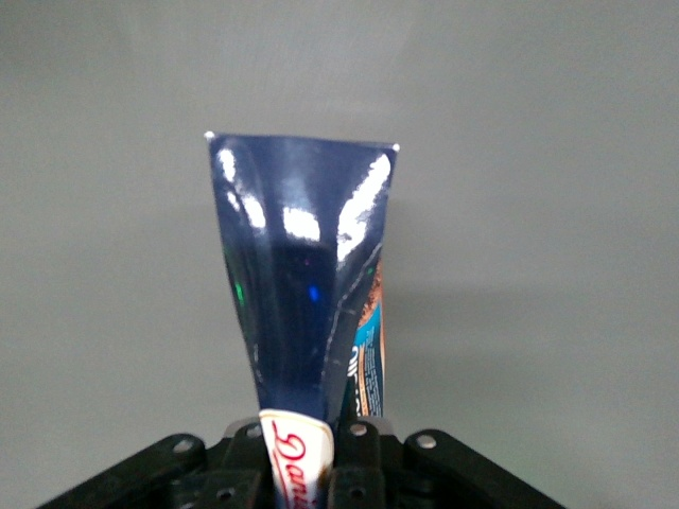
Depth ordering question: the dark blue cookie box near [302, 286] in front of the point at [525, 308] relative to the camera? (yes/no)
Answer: Yes
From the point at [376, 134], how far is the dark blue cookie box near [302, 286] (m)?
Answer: 0.235 m or so.
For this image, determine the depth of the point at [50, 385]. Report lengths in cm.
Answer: It's roughly 40.7 cm from the lens.
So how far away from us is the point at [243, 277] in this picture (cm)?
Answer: The depth is 10.4 cm.
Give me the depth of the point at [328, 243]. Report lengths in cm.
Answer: Approximately 10.0 cm.
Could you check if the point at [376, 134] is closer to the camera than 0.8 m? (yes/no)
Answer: Yes
